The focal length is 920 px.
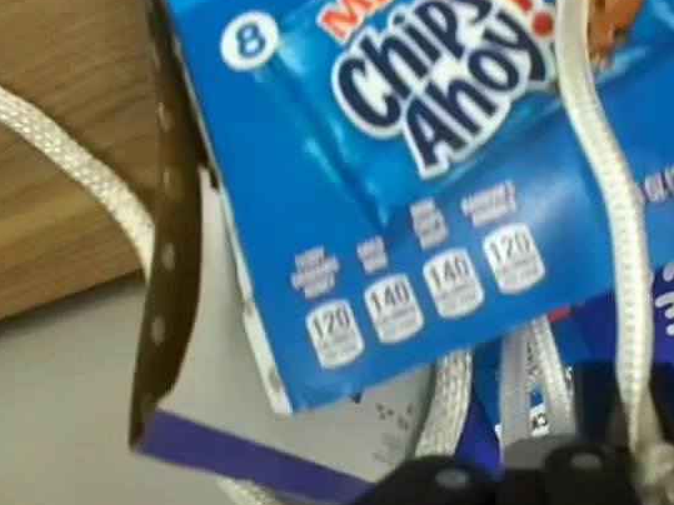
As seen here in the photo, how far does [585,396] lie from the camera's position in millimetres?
146

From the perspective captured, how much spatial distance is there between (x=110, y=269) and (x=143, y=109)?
0.318 feet

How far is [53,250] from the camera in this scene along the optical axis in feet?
1.64

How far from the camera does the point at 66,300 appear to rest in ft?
1.83

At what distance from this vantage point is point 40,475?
1.488ft

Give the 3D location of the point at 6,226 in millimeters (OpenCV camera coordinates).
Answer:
(-164, -12, 489)

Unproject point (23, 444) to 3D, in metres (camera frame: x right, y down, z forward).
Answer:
(-0.154, 0.096, 0.477)

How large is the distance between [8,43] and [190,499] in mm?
218

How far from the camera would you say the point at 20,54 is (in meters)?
0.44

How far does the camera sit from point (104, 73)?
0.45 metres

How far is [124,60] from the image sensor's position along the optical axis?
1.463 feet

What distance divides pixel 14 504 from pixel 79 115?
0.607 ft

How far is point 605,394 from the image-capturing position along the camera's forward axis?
14.5 cm

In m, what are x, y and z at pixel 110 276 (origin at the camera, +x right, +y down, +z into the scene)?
(-0.120, 0.014, 0.513)

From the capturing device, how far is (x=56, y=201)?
48.3 centimetres
